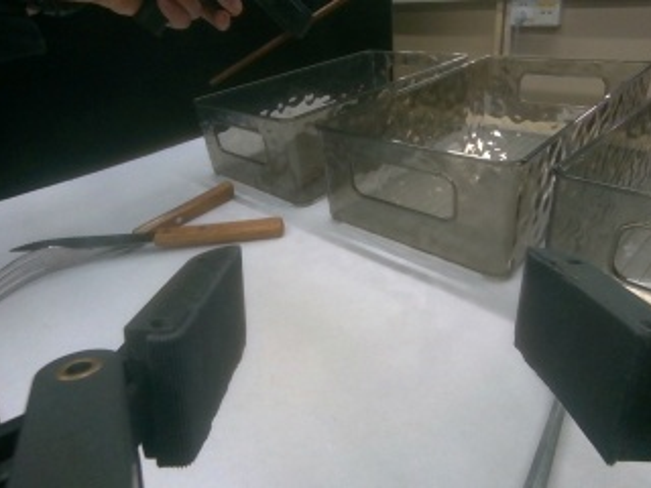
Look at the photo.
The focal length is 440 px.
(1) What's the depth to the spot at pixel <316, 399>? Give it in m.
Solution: It's 0.21m away.
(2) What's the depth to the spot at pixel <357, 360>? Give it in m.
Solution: It's 0.23m away.
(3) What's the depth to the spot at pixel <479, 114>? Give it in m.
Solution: It's 0.49m away.
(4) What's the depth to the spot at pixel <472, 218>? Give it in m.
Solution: It's 0.25m away.
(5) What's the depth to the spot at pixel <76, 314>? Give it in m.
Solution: It's 0.29m away.
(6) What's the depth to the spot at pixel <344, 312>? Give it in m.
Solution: It's 0.26m away.
